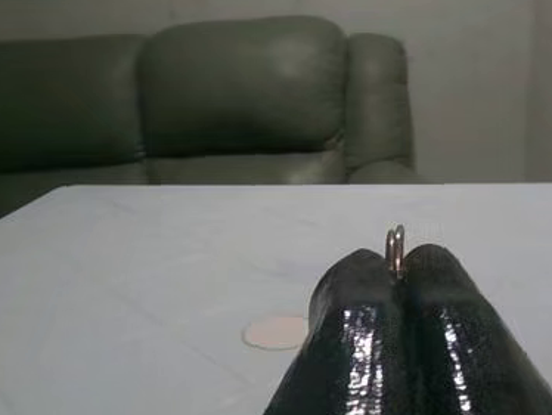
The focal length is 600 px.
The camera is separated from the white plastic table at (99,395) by 0.372 metres.
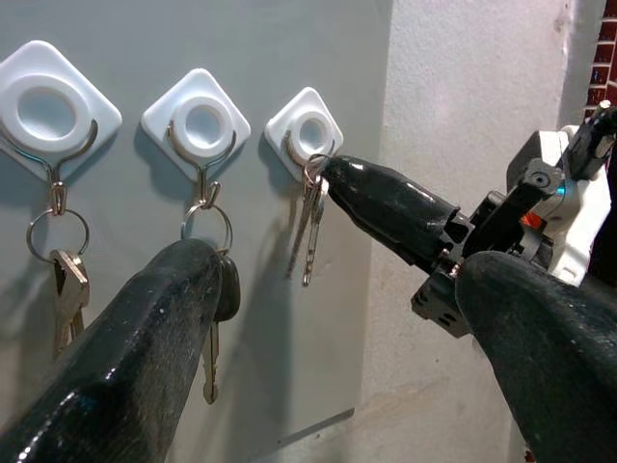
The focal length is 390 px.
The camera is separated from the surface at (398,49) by 0.257 metres.
